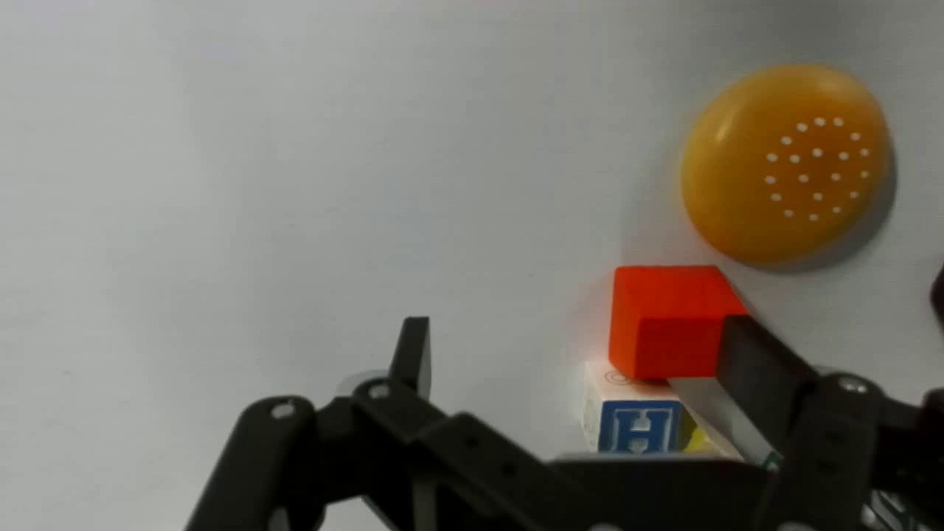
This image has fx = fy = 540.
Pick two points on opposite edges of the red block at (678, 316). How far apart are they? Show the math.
Physical span ≈ 4.2 cm
Edge pixels: (678, 266), (678, 377)
Apparent span = 377 - 266 = 111 px
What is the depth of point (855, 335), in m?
0.216
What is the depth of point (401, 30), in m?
0.179
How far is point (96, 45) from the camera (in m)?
0.181
